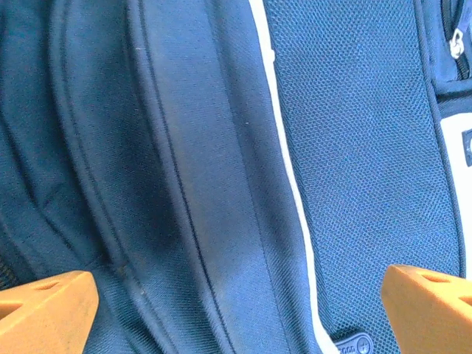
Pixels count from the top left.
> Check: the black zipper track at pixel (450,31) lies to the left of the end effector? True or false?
false
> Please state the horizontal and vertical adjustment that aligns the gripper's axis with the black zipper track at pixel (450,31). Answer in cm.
right by 12.4, up by 7.5
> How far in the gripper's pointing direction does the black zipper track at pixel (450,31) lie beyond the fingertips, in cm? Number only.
12.3
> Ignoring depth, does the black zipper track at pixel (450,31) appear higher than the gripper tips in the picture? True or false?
true
